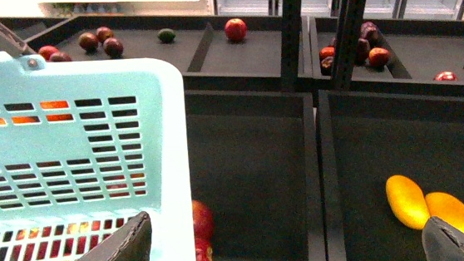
Q1. Which direction, left or right, do you sweep the handle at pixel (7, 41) to get it closer to the gripper, as the camera sees it?
A1. right

Q2. If this photo were rotated a quarter turn clockwise, which part would the handle end up in, top or bottom?
A2. top

